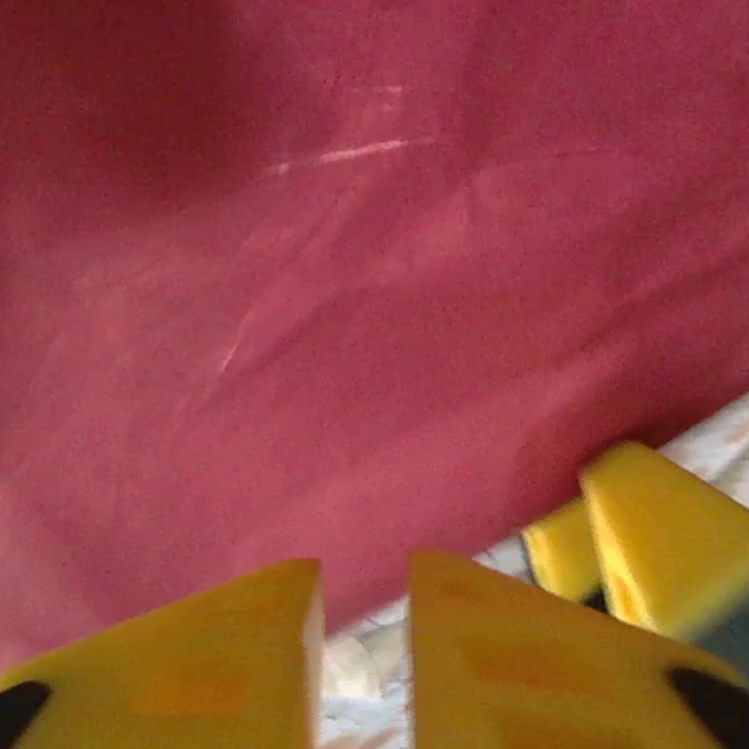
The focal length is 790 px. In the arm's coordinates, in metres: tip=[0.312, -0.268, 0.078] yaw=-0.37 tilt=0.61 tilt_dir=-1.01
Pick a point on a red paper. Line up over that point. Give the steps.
Red paper: pixel (368, 171)
Going straight down, the gripper lands at: (194, 319)
Error right in the picture ≈ 0.030 m
Error up in the picture ≈ 0.018 m
Picture right, in the arm's axes = (cos(yaw), sin(yaw)) = (cos(-0.37), sin(-0.37)) = (0.932, -0.362)
Picture up, in the arm's axes = (-sin(yaw), cos(yaw)) = (0.362, 0.932)
Move = error right · picture right + error up · picture up = 0.030 · (0.932, -0.362) + 0.018 · (0.362, 0.932) = (0.034, 0.006) m
Goal = tip + move = (0.312, -0.268) + (0.034, 0.006) = (0.346, -0.262) m
Distance to move = √(0.034² + 0.006²) = 0.035 m
Already lined up (within 0.02 m)? 0.035 ≥ 0.02, so no
